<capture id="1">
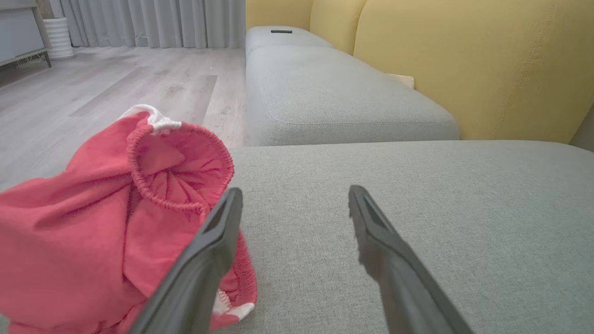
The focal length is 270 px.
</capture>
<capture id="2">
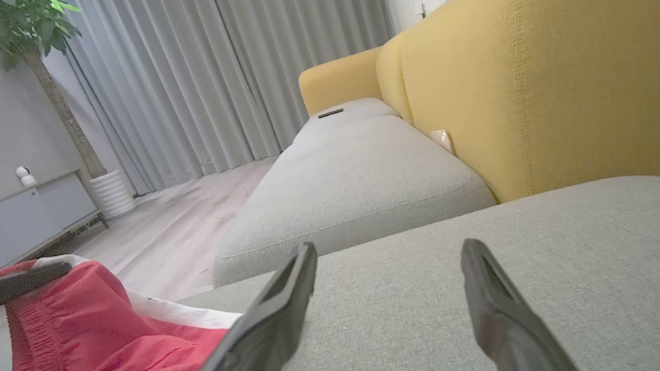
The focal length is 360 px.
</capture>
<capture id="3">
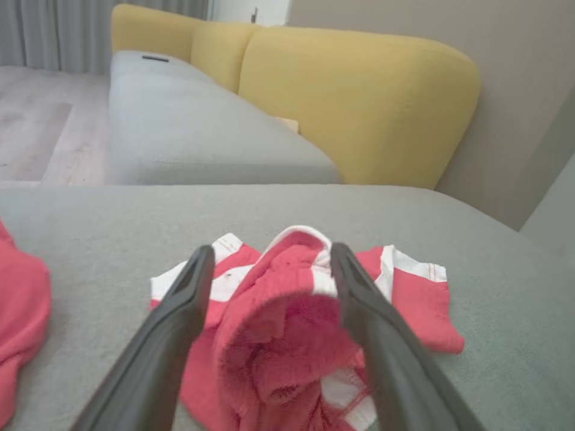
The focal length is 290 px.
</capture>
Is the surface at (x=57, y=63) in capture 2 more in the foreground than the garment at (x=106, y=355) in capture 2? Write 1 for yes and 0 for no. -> 0
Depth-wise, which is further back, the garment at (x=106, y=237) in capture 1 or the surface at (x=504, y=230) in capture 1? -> surface at (x=504, y=230) in capture 1
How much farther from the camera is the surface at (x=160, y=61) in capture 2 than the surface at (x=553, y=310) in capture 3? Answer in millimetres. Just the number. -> 3418
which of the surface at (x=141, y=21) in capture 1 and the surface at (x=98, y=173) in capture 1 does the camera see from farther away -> surface at (x=141, y=21) in capture 1
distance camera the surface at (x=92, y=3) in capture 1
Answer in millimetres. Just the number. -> 2978
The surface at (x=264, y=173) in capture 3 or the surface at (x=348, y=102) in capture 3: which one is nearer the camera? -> surface at (x=264, y=173) in capture 3
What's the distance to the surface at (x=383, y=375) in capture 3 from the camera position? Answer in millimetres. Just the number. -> 62
